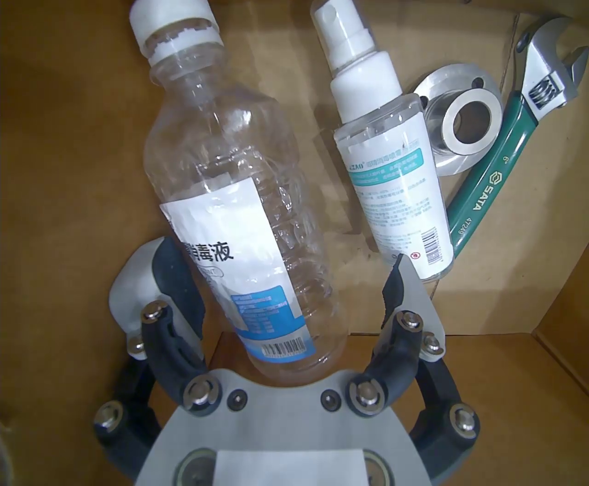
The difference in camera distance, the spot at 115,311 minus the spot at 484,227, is -5.3 centimeters.
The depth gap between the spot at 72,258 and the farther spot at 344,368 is 10.8 centimeters.
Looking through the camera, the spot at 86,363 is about 7.7 centimeters away.
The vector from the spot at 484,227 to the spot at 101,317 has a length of 21.8 centimeters.
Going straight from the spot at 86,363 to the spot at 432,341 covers 12.9 centimeters.
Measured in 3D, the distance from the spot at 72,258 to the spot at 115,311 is 2.7 centimeters.
